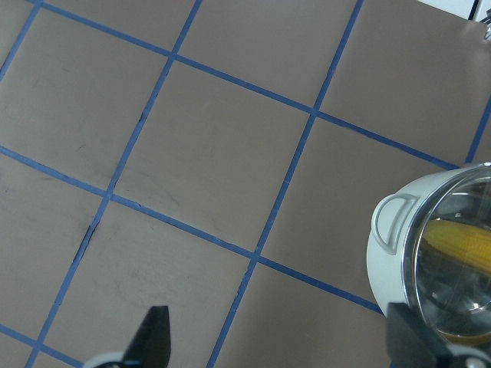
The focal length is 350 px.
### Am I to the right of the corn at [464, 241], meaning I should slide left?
nope

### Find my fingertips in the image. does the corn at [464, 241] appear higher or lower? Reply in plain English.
In the image, the corn at [464, 241] appears higher than the fingertips.

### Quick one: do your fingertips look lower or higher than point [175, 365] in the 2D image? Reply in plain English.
In the 2D image, the fingertips appear higher than point [175, 365].

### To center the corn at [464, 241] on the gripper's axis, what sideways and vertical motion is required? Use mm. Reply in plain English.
The alignment correction needed for the corn at [464, 241] in the gripper's frame is 255 millimetres right and 42 millimetres down.

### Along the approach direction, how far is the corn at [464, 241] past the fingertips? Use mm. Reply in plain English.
Along the tool axis, the corn at [464, 241] sits beyond the tool tip by 273 millimetres.

